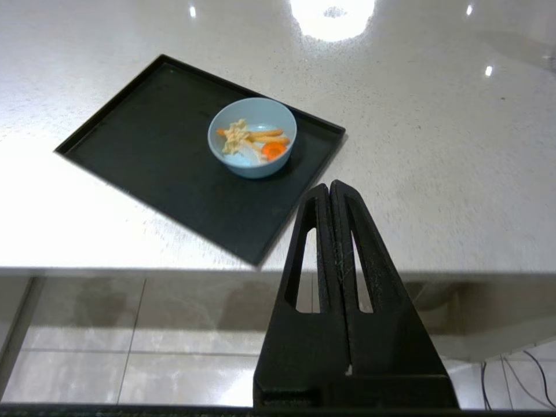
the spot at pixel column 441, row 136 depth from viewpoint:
21.0 inches
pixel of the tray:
column 160, row 144
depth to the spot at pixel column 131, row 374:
47.4 inches
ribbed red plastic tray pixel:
not in view
